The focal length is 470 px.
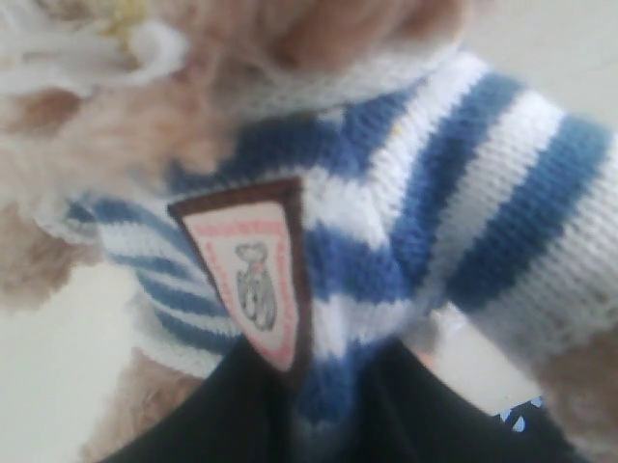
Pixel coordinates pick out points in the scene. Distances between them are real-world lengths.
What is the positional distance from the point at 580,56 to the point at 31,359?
0.355 m

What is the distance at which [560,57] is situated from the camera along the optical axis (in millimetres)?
214

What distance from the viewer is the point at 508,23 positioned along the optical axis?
0.208 meters

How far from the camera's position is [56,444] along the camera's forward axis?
344 mm

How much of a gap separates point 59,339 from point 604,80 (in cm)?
33.2

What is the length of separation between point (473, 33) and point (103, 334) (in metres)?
0.266

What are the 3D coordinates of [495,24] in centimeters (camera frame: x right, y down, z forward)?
(8.2, -8.1, 20.8)

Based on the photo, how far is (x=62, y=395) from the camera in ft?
1.058

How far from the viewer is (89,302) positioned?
11.27 inches

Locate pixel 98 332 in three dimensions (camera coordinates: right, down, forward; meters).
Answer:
(-0.129, 0.075, 0.296)

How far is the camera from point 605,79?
0.705ft

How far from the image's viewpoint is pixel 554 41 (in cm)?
21.1

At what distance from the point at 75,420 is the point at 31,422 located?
34 mm

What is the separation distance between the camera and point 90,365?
308 mm

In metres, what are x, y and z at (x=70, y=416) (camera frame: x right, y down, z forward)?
(-0.163, 0.142, 0.330)

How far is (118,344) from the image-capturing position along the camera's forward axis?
300 mm
